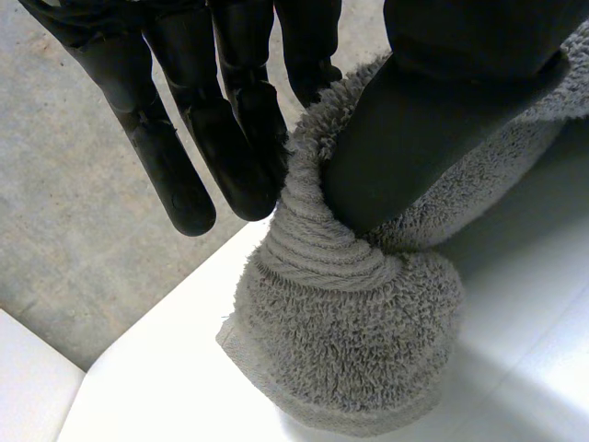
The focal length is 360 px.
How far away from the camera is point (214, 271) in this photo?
570mm

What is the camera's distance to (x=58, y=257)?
0.576 metres

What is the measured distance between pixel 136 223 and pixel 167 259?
0.080 meters

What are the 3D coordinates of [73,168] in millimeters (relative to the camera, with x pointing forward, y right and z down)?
(562, -348, -86)

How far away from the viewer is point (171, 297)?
0.603 metres

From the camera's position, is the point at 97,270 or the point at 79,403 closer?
the point at 79,403

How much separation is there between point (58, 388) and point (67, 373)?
0.136ft

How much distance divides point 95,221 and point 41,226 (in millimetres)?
76

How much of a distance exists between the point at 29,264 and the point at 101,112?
265 mm

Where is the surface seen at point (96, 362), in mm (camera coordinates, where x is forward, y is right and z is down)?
(586, -326, 226)

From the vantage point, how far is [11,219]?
0.548 metres

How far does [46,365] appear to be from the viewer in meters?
0.530

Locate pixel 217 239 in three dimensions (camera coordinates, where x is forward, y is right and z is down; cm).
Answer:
(64.8, -13.9, 2.8)

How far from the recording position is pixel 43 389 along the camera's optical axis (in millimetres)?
489

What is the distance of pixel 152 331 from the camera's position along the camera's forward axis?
540 millimetres

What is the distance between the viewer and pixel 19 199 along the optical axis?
547 millimetres

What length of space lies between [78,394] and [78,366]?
0.100 meters

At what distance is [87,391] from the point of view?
0.506 m

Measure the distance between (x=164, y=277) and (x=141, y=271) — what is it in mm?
39

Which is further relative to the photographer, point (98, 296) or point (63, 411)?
point (98, 296)
